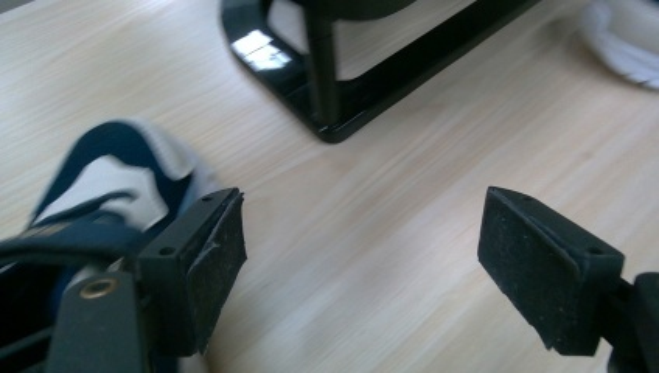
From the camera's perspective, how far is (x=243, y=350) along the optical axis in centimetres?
16.6

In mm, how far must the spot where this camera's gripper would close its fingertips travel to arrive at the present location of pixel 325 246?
82

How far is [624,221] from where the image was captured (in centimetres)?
18.5

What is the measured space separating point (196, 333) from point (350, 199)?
142 mm

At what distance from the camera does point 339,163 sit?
0.216m

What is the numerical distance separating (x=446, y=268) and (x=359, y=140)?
0.315ft

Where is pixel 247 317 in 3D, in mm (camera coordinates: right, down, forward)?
(-42, 68, 173)

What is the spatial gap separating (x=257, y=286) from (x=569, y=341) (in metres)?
0.145

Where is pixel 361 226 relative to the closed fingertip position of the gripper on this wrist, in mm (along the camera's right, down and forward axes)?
(8, 15, 81)

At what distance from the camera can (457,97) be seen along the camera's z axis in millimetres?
238

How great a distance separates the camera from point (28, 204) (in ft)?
0.706

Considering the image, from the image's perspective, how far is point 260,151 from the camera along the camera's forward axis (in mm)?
225

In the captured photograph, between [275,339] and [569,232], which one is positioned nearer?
[569,232]

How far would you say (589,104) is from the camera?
8.92 inches

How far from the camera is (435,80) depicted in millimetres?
247

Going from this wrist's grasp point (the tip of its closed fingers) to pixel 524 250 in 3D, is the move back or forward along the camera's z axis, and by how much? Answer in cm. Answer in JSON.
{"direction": "back", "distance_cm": 3.3}

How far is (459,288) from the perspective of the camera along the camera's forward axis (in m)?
0.174

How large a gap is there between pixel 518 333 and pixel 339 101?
156mm

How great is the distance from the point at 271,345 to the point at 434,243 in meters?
0.101

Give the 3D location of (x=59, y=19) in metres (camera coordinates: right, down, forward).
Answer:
(-0.253, -0.157, 0.314)

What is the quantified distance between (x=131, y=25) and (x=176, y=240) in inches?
12.48

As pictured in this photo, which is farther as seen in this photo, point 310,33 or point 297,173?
point 297,173

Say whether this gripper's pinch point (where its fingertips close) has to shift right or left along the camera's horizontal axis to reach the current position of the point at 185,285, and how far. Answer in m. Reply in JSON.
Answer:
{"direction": "left", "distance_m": 0.038}

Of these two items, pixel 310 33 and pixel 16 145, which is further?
pixel 16 145

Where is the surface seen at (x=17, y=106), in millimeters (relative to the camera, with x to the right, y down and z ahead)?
(-242, -62, 260)

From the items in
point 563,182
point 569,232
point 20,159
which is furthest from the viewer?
point 20,159

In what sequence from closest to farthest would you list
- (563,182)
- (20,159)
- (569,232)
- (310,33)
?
(569,232) < (310,33) < (563,182) < (20,159)
